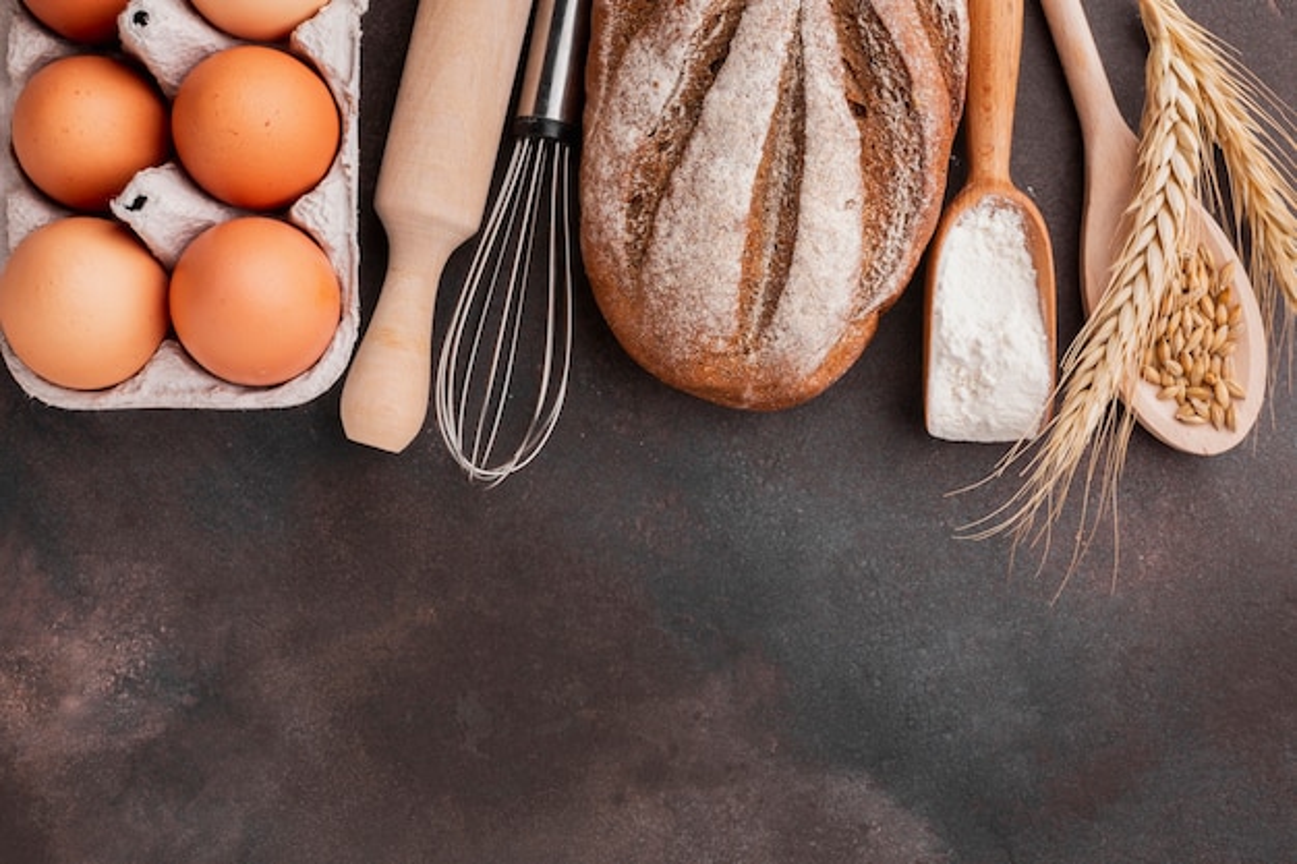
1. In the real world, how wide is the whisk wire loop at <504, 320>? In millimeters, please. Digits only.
35
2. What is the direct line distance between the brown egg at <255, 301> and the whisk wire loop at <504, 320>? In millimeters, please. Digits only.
93
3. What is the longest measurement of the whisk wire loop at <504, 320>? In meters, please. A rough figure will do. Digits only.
0.10
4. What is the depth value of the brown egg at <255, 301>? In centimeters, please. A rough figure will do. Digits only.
43
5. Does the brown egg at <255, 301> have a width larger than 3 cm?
yes
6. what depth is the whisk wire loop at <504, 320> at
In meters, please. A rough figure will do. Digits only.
0.51
